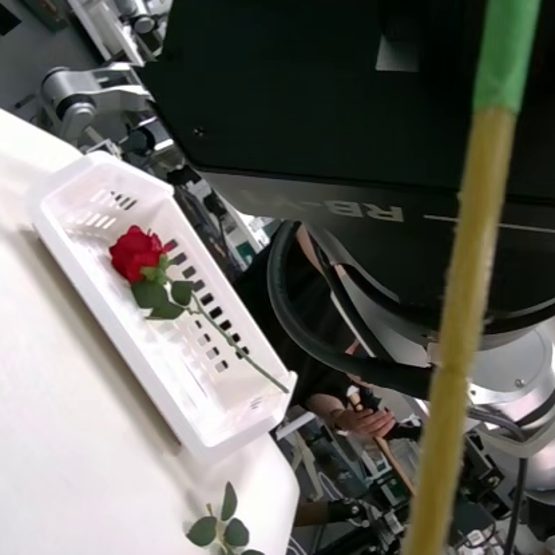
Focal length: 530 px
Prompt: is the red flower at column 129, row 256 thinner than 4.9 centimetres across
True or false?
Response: false

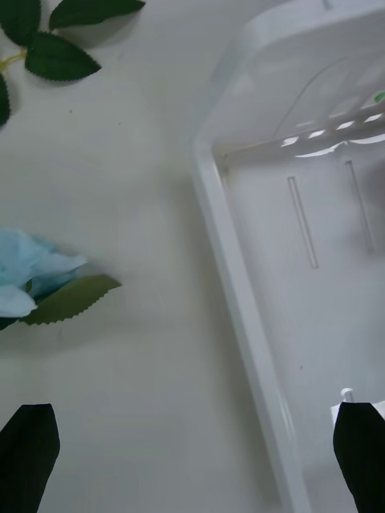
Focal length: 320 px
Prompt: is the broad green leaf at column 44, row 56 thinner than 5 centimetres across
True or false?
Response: true

